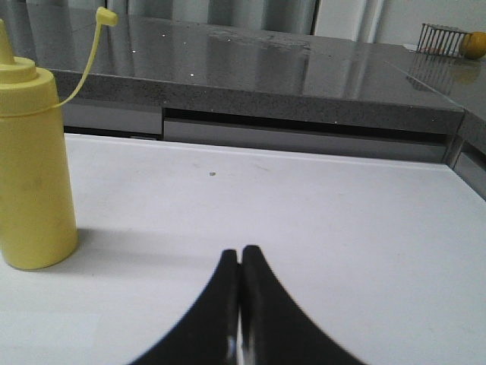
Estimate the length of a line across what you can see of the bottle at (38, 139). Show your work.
Real span ≈ 16.6 cm
Endpoints: (38, 68), (38, 268)
Apparent span = 268 − 68 = 200 px
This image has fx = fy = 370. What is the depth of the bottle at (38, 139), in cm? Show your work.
Depth = focal length × real span / apparent span = 370 × 16.6 / 200 = 30.7 cm
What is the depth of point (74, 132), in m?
0.584
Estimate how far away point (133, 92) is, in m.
0.539
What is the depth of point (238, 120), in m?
0.588
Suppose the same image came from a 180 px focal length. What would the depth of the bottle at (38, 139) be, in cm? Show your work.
Depth = focal length × real span / apparent span = 180 × 16.6 / 200 = 14.9 cm
